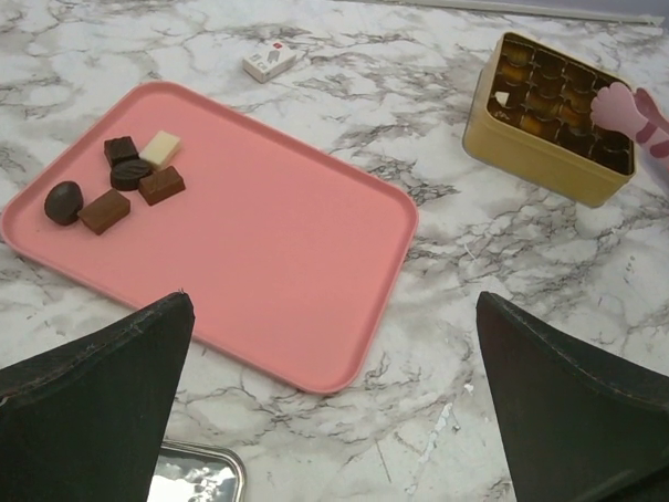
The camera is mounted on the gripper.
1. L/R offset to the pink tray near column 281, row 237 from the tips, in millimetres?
Left by 58 mm
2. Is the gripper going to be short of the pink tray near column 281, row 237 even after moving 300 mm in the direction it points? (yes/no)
No
